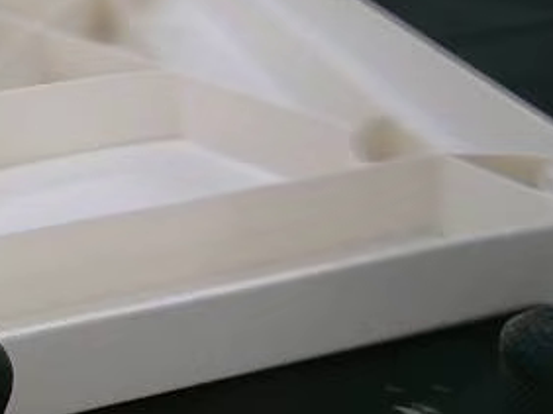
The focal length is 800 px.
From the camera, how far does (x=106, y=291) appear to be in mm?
246

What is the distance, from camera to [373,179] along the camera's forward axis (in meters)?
0.273

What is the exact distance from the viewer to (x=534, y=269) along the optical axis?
0.815 ft

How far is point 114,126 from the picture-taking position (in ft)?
1.190

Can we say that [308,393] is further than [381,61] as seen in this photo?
No

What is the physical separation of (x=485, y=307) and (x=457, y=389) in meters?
0.028

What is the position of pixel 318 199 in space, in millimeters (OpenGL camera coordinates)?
(14, 2, -266)

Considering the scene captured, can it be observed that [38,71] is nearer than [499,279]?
No

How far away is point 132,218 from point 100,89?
136 mm

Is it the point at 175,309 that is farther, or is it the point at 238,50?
the point at 238,50

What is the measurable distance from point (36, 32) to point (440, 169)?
24.7 centimetres

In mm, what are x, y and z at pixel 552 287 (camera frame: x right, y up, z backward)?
(85, -25, -254)

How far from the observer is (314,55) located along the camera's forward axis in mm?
409

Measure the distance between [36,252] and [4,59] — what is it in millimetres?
201

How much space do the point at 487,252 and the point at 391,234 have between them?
0.051 m

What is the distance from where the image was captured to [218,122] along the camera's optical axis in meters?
0.361

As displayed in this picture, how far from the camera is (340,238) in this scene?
27.6cm

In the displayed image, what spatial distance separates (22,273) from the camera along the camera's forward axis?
9.16 inches

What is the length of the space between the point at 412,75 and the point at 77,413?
22.7 centimetres

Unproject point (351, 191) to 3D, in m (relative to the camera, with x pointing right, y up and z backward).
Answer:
(0.025, 0.005, -0.271)

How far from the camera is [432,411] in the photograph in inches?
8.99
